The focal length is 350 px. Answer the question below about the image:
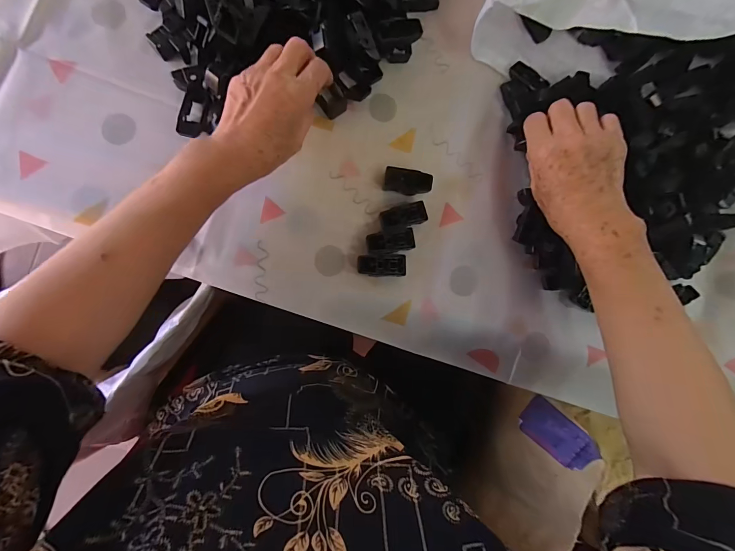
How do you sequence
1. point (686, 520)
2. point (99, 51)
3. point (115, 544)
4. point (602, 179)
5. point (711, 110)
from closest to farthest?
point (115, 544)
point (686, 520)
point (602, 179)
point (99, 51)
point (711, 110)

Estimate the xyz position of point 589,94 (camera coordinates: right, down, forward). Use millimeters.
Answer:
(251, -206, 394)

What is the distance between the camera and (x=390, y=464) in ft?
0.96

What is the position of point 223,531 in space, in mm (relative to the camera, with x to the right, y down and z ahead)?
(-86, 151, 208)

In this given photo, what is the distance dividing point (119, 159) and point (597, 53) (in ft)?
1.82

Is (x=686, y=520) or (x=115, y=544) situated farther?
(x=686, y=520)

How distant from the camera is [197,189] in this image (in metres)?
0.27

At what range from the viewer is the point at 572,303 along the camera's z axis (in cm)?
39.2

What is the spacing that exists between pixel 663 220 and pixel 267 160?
40.7 cm

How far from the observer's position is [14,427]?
189 millimetres

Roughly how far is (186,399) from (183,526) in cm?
22.0

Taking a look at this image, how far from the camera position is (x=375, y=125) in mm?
380

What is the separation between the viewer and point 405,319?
374 mm

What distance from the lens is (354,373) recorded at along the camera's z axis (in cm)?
41.3

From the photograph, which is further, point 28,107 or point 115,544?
point 28,107

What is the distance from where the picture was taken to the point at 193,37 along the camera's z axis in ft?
1.09

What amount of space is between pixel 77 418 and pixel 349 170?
0.31 m

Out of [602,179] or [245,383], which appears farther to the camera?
[245,383]

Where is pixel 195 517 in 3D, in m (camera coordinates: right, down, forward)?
(-0.103, 0.144, 0.209)

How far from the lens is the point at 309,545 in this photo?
222 millimetres

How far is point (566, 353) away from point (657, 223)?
0.545ft

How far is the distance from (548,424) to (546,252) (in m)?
0.21

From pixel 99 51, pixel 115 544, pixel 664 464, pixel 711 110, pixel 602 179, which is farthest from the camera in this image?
pixel 711 110
